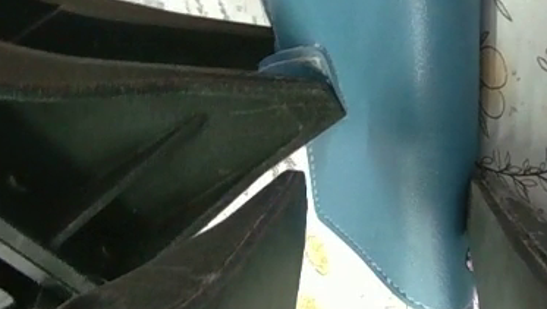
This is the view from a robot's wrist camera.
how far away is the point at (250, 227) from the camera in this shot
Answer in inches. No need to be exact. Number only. 4
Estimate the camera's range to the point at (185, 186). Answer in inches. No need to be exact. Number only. 7
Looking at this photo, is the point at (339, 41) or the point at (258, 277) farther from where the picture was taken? point at (339, 41)
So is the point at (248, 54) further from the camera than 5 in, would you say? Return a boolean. true
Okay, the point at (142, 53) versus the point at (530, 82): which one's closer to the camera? point at (530, 82)
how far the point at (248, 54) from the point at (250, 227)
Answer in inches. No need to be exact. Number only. 4
